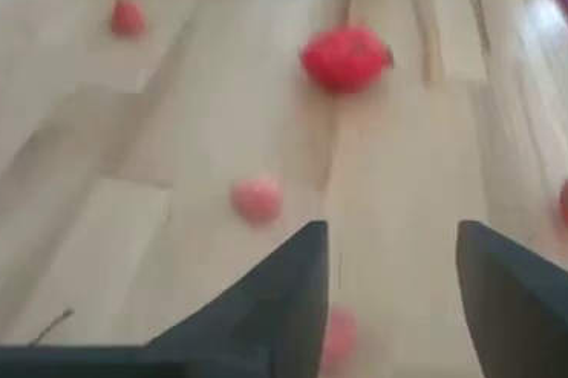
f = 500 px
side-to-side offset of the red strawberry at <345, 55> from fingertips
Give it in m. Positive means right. -0.018
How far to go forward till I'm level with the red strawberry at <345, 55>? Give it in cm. 27.6
